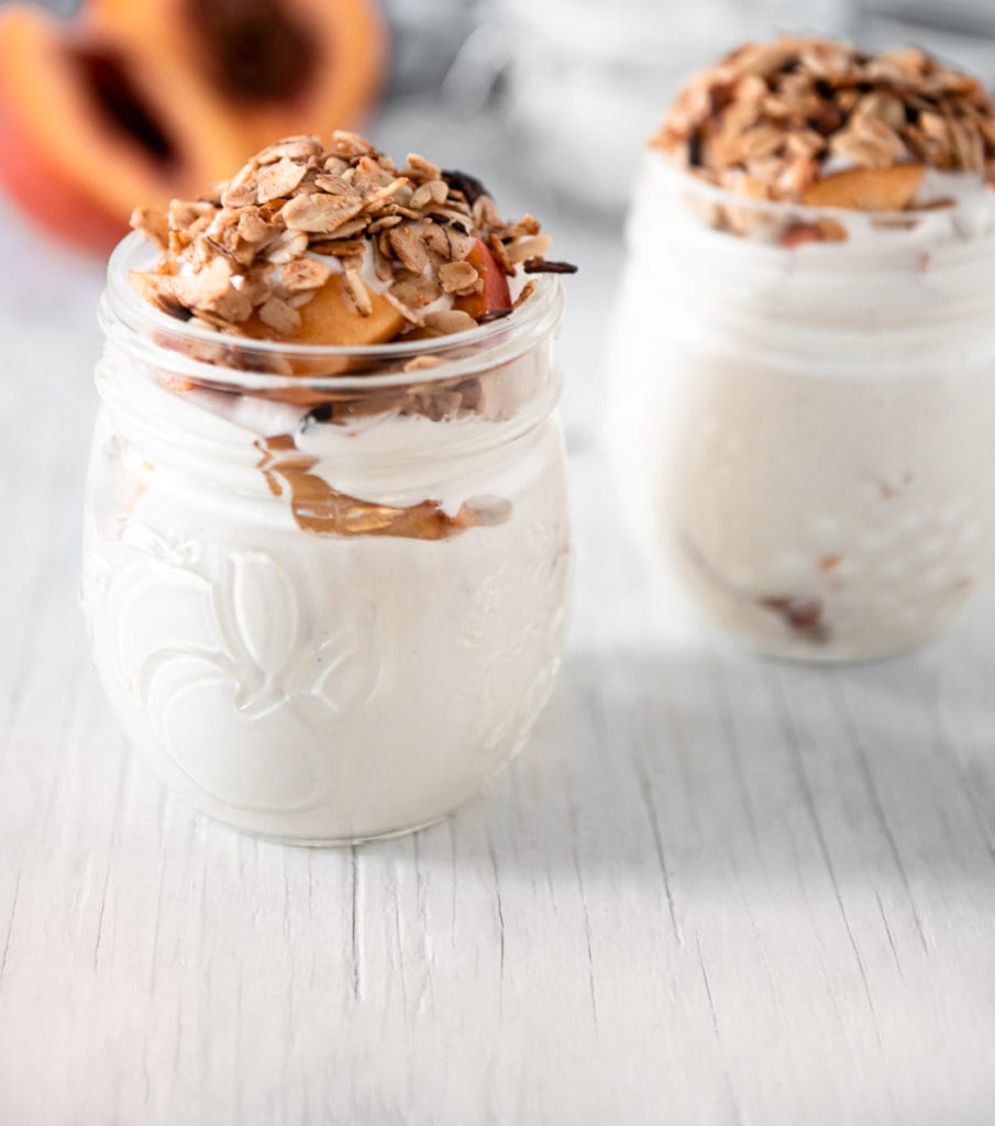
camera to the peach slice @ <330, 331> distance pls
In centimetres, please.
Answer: 34.0 cm.
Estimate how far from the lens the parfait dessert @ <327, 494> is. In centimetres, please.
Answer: 34.2 cm.
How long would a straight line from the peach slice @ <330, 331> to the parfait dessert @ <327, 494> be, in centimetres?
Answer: 2.5 cm.
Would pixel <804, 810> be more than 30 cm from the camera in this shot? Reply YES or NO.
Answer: YES.
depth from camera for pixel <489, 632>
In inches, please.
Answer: 14.3 in.
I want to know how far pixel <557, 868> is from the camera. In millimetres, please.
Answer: 380 mm.
